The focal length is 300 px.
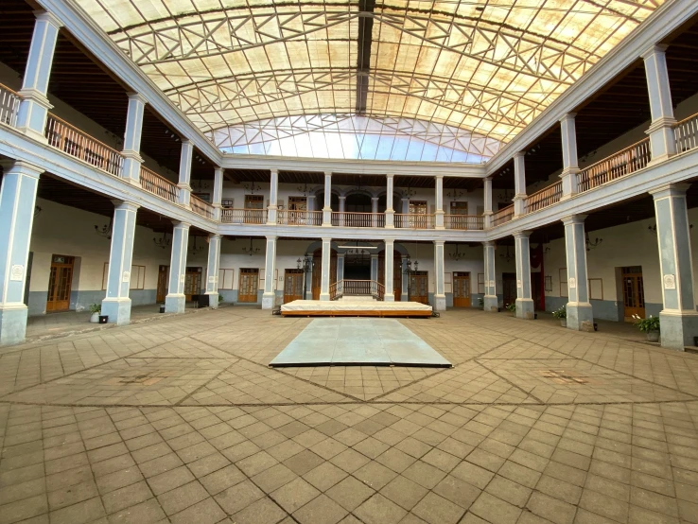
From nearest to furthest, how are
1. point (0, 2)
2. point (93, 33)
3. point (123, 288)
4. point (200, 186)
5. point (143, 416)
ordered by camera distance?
point (143, 416)
point (0, 2)
point (93, 33)
point (123, 288)
point (200, 186)

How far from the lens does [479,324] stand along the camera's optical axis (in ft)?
36.1

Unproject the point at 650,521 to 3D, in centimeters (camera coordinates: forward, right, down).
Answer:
(190, 191, 165)

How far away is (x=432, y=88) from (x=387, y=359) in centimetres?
1562

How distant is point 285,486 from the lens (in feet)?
7.17

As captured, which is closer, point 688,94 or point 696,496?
point 696,496

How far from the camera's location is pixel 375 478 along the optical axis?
90.3 inches

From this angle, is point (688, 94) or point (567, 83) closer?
point (688, 94)

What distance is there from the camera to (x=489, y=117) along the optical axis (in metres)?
17.3

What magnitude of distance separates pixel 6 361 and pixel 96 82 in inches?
351

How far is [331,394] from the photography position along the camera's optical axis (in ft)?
12.9

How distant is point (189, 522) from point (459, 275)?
18.9 m

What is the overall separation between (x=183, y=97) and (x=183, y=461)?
17.9 metres

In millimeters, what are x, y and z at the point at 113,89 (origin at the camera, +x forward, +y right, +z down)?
(9969, -7843, -5760)

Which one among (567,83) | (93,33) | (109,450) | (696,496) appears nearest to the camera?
(696,496)

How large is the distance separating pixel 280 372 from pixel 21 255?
665 cm

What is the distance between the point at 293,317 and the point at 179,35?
1194cm

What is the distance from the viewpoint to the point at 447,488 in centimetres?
219

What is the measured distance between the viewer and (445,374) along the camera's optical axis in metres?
4.93

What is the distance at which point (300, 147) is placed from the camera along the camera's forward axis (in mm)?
19438

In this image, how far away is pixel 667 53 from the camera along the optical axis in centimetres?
783

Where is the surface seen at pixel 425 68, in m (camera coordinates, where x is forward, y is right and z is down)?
(14.64, 3.73, -9.48)

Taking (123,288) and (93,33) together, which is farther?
(123,288)
